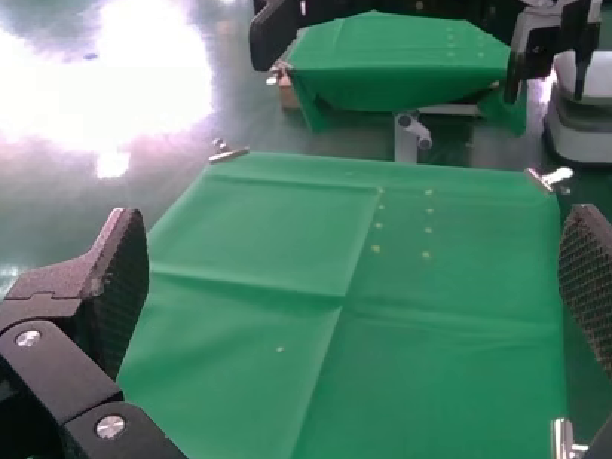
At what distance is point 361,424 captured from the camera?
68.6cm

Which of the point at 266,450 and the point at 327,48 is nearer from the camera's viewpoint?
the point at 266,450

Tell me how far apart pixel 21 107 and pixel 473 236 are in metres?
2.480

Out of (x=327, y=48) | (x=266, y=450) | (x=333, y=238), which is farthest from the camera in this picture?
(x=327, y=48)

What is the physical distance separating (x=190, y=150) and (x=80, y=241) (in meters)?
0.620

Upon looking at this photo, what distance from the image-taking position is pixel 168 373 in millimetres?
735

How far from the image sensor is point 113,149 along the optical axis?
99.45 inches

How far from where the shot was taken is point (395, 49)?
1.601 m

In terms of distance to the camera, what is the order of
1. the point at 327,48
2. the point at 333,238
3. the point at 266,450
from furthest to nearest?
the point at 327,48
the point at 333,238
the point at 266,450

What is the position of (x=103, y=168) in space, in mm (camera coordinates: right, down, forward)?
(-760, -230, 2419)

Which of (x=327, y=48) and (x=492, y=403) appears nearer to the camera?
(x=492, y=403)

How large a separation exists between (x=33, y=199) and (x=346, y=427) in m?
1.888

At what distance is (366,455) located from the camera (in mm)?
656

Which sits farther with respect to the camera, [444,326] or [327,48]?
[327,48]

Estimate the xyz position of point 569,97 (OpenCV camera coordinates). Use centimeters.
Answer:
(91.6, -46.1, 221.3)

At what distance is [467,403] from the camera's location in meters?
0.707

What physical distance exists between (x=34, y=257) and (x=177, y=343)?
4.615 feet

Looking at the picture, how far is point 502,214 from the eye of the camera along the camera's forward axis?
99.1 centimetres

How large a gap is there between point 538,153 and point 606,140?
0.227 meters

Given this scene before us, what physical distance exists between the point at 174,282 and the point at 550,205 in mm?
586

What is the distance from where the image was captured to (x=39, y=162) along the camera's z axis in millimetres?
2450

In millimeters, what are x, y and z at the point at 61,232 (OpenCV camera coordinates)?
(-791, 8, 2099)

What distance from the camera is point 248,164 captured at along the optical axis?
43.56 inches
